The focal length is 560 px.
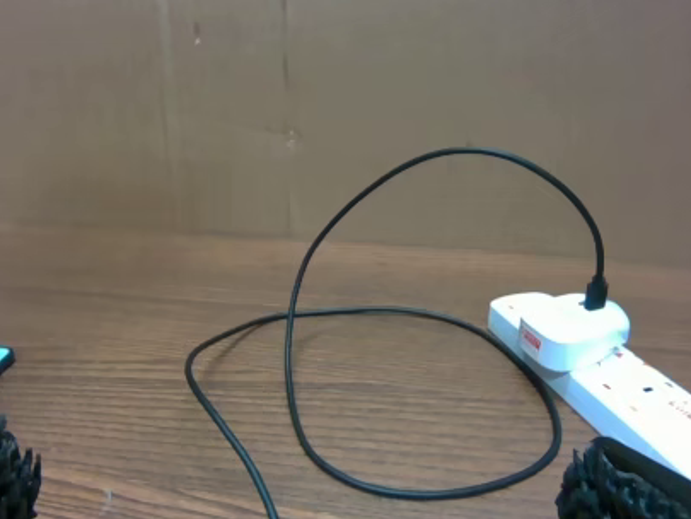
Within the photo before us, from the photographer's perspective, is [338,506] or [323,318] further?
[323,318]

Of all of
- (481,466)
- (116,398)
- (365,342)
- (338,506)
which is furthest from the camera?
(365,342)

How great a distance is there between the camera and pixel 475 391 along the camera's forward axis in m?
0.41

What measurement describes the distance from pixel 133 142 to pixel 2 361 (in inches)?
12.52

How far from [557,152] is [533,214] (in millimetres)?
69

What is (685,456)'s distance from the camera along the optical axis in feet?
1.05

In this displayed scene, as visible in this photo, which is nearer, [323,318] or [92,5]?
[323,318]

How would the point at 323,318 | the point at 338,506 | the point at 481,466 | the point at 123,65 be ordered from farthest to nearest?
the point at 123,65, the point at 323,318, the point at 481,466, the point at 338,506

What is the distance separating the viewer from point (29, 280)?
1.827ft

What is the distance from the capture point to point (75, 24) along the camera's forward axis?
23.60 inches

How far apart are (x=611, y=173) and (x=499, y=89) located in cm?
14.3

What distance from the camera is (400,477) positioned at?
0.33 m

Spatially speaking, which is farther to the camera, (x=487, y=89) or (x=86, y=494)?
(x=487, y=89)

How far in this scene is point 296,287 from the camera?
511 millimetres

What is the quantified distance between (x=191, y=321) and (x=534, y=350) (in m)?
0.29

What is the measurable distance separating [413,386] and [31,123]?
0.56 metres

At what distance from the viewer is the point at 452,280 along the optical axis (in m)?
0.56

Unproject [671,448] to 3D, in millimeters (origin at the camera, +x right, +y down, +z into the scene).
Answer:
(187, 108, 327)

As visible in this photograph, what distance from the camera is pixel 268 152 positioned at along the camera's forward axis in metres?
0.62

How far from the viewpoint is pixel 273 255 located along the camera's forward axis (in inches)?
24.31

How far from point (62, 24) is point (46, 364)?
398 millimetres

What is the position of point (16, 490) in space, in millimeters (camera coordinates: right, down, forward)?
(-54, 38, 86)

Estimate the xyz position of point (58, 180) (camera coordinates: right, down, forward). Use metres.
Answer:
(-0.365, -0.101, 0.683)
